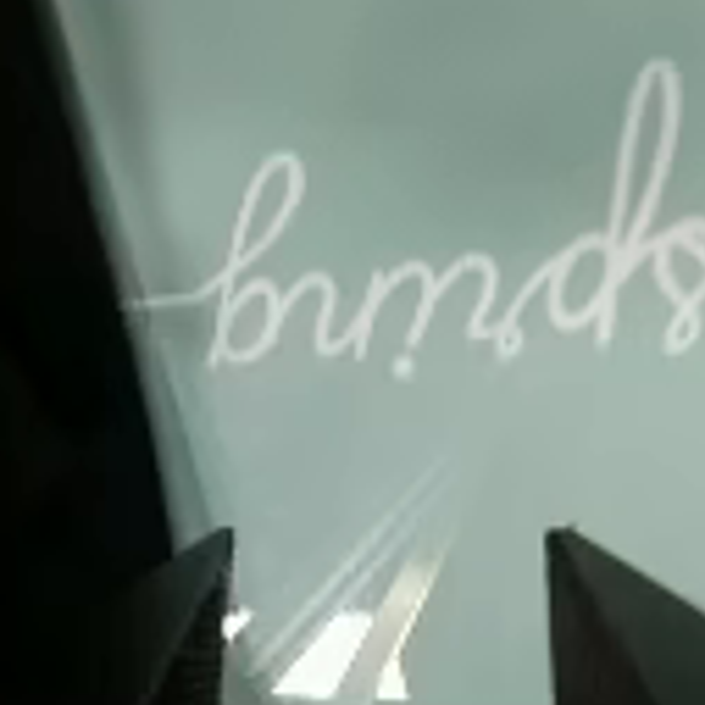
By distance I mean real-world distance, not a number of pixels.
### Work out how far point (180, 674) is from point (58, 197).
approx 4.8 inches

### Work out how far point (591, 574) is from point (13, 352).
approx 5.8 inches

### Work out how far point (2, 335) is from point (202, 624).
approx 4.8 inches

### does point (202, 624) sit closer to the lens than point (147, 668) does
No

